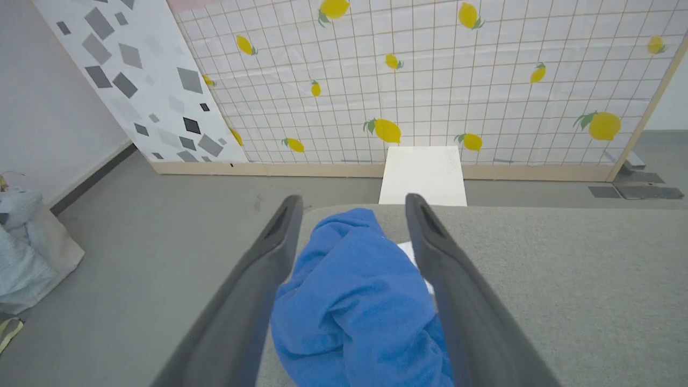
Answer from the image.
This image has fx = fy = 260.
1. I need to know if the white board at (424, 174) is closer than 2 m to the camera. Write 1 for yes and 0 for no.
1
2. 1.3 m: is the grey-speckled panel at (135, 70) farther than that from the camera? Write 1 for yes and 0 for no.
0
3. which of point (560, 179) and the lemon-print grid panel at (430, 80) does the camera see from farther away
point (560, 179)
